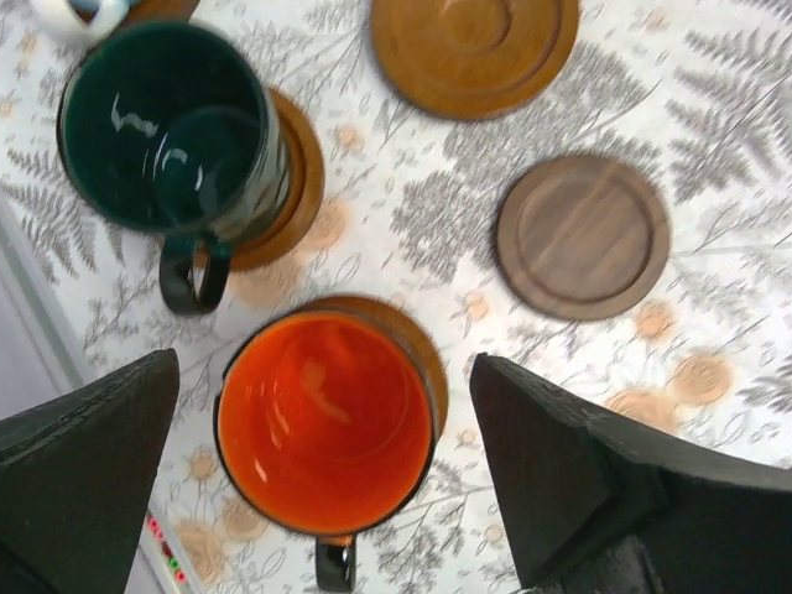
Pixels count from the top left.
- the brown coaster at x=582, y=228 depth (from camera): 11.0in
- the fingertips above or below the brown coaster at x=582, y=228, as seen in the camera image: below
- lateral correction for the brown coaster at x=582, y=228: right
